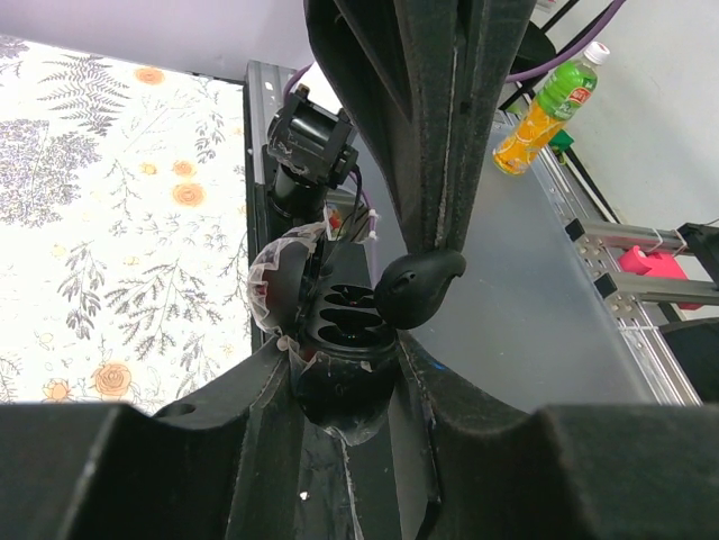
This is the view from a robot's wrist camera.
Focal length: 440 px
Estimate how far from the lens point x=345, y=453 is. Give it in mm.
388 millimetres
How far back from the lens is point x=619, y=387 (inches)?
21.9 inches
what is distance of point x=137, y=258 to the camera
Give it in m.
0.428 metres
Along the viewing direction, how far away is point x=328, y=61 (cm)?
12.6 centimetres
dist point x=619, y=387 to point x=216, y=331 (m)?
0.500 metres
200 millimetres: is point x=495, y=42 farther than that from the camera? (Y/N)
N
